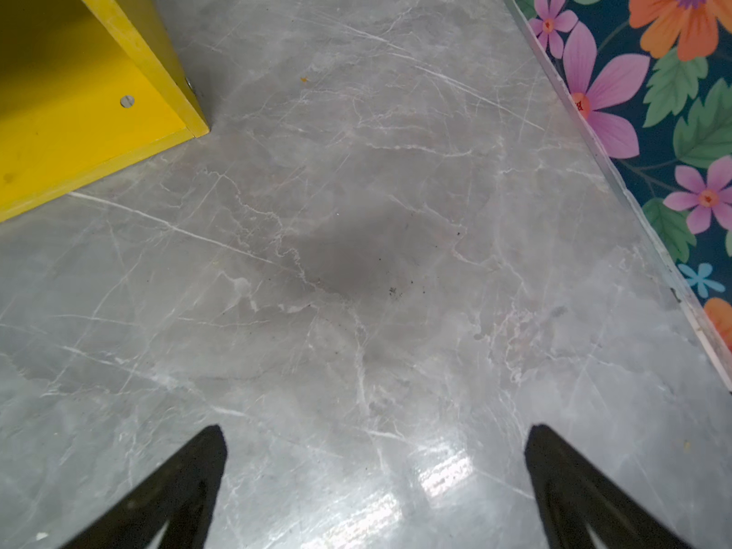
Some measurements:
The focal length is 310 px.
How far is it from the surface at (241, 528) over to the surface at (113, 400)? 113 mm
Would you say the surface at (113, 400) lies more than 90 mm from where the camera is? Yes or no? Yes
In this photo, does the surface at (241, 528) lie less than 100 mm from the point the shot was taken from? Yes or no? No
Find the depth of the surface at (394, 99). 246 mm
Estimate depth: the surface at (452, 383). 215 mm
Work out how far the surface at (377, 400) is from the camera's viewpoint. 212 mm
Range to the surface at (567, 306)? 226 mm
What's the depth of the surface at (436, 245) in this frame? 229 mm
